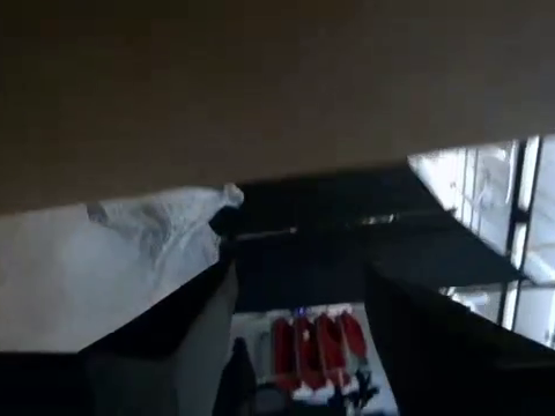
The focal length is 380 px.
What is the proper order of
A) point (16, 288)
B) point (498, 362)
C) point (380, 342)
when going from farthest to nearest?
point (16, 288), point (380, 342), point (498, 362)

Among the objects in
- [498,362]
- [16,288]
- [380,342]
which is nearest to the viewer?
[498,362]

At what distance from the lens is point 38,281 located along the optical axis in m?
0.230

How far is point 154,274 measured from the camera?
1.167ft

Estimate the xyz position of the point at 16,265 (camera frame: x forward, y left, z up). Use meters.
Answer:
(0.214, 0.154, -0.034)

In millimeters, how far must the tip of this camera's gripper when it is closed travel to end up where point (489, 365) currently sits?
58

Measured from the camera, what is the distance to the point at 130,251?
13.54 inches

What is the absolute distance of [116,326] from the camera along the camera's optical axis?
308 mm

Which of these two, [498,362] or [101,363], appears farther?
[498,362]

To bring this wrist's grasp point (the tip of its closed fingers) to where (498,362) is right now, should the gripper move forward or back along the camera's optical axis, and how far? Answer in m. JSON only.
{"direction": "back", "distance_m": 0.053}

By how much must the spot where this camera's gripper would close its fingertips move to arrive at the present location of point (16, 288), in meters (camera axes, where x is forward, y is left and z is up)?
(0.102, 0.159, -0.028)

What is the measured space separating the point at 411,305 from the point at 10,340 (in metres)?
0.220

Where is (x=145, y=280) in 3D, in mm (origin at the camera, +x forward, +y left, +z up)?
(356, 128, -70)

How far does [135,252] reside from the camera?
1.162ft

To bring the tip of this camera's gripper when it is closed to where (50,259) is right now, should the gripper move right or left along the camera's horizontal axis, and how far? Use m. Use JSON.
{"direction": "left", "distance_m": 0.158}

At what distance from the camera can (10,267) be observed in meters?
0.209

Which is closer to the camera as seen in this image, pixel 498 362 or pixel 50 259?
pixel 498 362

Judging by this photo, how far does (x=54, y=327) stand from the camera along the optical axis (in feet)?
0.781

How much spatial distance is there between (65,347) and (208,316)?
0.229m

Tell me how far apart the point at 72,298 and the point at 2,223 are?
77 mm

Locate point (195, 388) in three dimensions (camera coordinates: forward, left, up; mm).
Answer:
(64, 14, -31)

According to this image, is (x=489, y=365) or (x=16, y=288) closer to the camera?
(x=489, y=365)

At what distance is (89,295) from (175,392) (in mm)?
263

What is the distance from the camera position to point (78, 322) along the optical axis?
0.261 metres

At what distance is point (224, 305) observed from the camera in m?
0.083

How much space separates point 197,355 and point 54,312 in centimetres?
22.6

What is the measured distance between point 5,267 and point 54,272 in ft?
0.139
